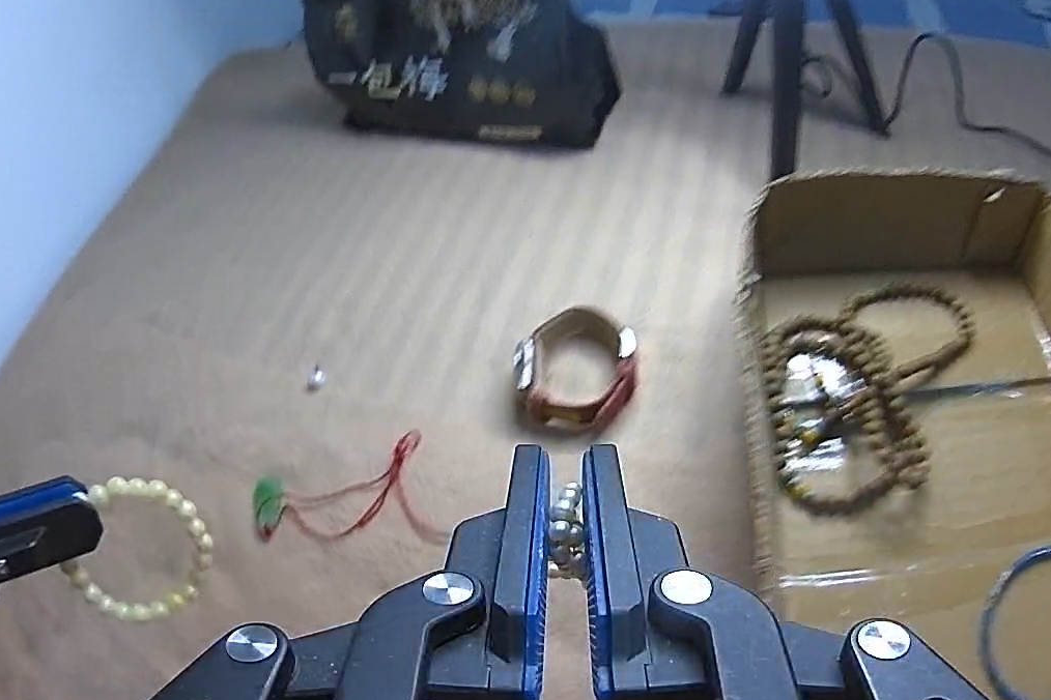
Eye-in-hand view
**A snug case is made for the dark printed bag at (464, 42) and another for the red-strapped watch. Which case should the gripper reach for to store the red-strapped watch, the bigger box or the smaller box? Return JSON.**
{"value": "the smaller box"}

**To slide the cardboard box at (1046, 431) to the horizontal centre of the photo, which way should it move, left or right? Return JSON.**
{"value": "left"}

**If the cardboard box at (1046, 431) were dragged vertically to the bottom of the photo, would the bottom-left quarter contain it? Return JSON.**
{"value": "no"}

